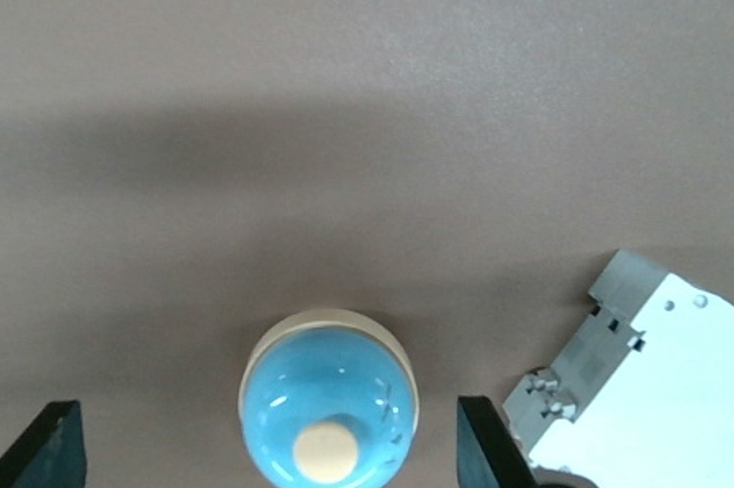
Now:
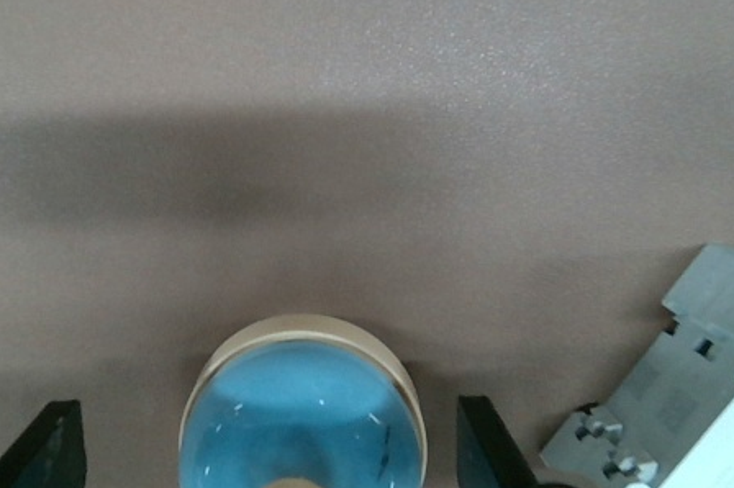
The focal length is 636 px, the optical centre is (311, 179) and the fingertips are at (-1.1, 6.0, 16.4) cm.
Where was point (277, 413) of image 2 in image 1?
[310, 380]
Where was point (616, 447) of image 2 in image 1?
[551, 396]
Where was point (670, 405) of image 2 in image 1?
[588, 366]
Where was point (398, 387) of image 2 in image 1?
[396, 358]
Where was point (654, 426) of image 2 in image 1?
[577, 380]
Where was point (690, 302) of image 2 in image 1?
[605, 291]
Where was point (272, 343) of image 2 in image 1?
[303, 331]
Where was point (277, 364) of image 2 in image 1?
[307, 346]
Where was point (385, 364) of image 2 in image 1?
[386, 342]
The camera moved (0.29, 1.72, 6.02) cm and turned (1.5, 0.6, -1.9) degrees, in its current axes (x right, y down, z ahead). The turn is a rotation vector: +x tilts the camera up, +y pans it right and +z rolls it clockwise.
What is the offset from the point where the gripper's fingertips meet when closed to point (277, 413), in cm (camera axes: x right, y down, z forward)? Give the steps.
Match in image 1: (310, 380)
Lens distortion: small
With the camera's turn undone = (310, 380) rotated by (-1.5, -0.6, 1.9) degrees = (296, 398)
Parallax in x = 296 − 277 = 19 px
Pixels from centre = 296 − 311 = -15 px
Depth = (focal length × move right − pixels from centre × move ahead) ÷ parallax = (636 × 0.29 − (-15) × 6.02) ÷ 19 = (184.44 − (-90.3)) ÷ 19 = 274.74 ÷ 19 = 14.5 cm
Right of the camera = (x − centre x) × depth ÷ focal length = (277 − 311) × 14.5 ÷ 636 = -0.8 cm
Down from the camera = (y − centre y) × depth ÷ focal length = (413 − 179) × 14.5 ÷ 636 = 5.3 cm
Offset = (right, down, depth) − fingertips = (-0.8, 5.3, 14.5) − (-1.1, 6.0, 16.4) = (0.3, -0.7, -1.9) cm
Is that point where the fingertips would close? yes
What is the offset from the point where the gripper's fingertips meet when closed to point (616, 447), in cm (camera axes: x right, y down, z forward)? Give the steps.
Match in image 1: (551, 396)
Lens distortion: small
With the camera's turn undone = (551, 396) rotated by (-1.5, -0.6, 1.9) degrees = (538, 422)
Parallax in x = 538 − 616 = -78 px
Pixels from centre = 538 − 311 = 227 px
Depth = (focal length × move right − pixels from centre × move ahead) ÷ parallax = (636 × 0.29 − 227 × 6.02) ÷ (-78) = (184.44 − 1366.54) ÷ (-78) = -1182.1 ÷ (-78) = 15.2 cm
Right of the camera = (x − centre x) × depth ÷ focal length = (616 − 311) × 15.2 ÷ 636 = 7.3 cm
Down from the camera = (y − centre y) × depth ÷ focal length = (447 − 179) × 15.2 ÷ 636 = 6.4 cm
Offset = (right, down, depth) − fingertips = (7.3, 6.4, 15.2) − (-1.1, 6.0, 16.4) = (8.4, 0.4, -1.2) cm
Is that point where the fingertips would close? no
